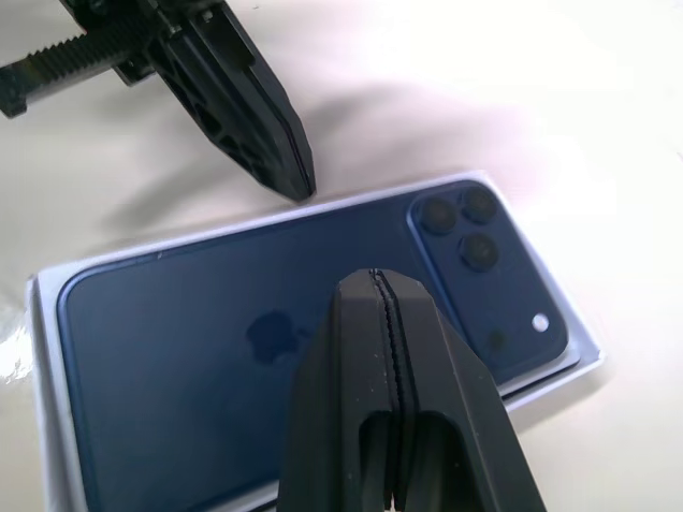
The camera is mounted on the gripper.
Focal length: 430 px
- Would you say the spot at pixel (503, 221) is behind the spot at pixel (500, 440), depth-wise, from the camera's view? Yes or no?
- Yes.
- What depth does the camera see the spot at pixel (125, 390) at?
- Approx. 107 mm.
- What's the camera-distance offset of the spot at pixel (556, 286) beyond the spot at pixel (117, 265)?
- Approx. 61 mm.
- Estimate the camera's range to the spot at pixel (100, 236).
- Approx. 159 mm.
- How far does the camera sit from the spot at pixel (269, 199)?
- Approx. 176 mm.
- How far is the spot at pixel (269, 199) from the spot at pixel (100, 236)?
- Approx. 66 mm.
- Based on this photo, what's the distance between the spot at pixel (500, 440) and the spot at pixel (125, 390)?
- Approx. 92 mm.
- Say how far the spot at pixel (117, 265) is from the spot at pixel (503, 221).
- Approx. 134 mm.
